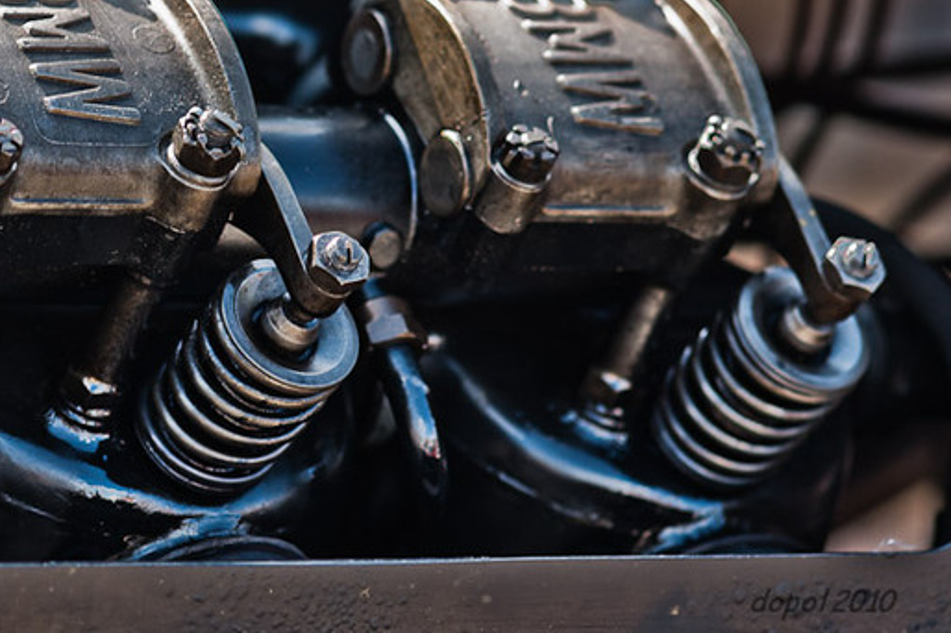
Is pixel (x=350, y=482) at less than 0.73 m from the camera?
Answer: nope
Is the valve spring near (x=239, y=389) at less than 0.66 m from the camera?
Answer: nope
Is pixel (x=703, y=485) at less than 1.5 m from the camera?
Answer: yep
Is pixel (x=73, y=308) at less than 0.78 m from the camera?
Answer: nope
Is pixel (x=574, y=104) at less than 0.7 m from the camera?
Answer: nope
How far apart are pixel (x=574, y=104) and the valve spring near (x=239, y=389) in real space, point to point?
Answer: Looks like 17.4 cm.
